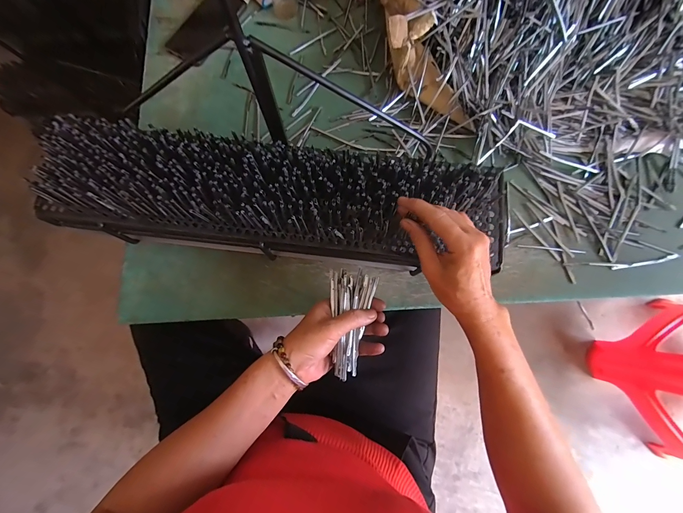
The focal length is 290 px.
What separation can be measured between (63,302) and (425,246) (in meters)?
1.428

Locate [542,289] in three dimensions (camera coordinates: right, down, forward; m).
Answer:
(0.306, 0.050, 0.448)

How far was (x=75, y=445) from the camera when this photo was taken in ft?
3.232

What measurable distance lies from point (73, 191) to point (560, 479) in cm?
59.7

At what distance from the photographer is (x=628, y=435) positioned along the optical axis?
97.9cm

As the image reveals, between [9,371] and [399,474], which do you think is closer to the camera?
[399,474]

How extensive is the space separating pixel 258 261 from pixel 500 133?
0.437 meters

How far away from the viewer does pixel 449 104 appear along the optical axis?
1.576 ft

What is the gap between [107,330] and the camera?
1.072m

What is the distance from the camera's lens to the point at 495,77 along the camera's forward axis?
46.2cm

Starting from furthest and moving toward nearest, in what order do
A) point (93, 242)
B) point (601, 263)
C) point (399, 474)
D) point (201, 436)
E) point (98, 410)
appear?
point (93, 242)
point (98, 410)
point (601, 263)
point (399, 474)
point (201, 436)

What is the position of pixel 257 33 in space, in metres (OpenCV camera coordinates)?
(-0.159, -0.423, 0.559)

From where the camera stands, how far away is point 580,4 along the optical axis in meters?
0.452

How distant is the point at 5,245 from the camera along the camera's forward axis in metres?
1.171

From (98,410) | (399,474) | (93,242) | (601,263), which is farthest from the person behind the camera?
(93,242)

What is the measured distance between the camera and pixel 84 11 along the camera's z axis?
870 mm

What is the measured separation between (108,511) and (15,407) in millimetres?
1217

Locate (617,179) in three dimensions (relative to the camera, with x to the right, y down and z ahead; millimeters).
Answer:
(440, -122, 468)

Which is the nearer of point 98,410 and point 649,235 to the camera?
point 649,235

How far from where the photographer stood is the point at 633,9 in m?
0.448

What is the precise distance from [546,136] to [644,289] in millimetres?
274

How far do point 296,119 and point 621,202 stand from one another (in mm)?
544
